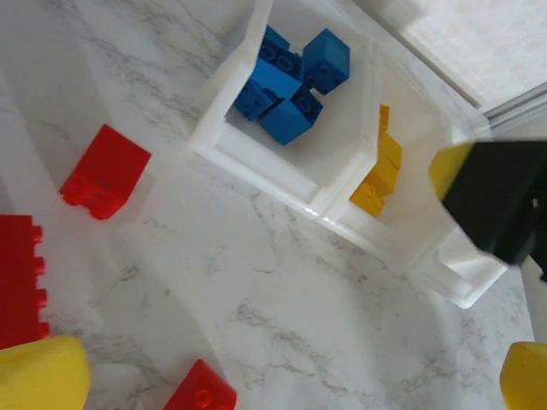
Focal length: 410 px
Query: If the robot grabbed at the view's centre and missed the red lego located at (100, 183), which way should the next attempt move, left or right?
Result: left
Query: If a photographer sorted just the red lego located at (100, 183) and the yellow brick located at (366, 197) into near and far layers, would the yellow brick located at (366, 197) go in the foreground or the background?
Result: the background
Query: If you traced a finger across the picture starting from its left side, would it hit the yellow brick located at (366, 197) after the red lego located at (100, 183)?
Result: yes
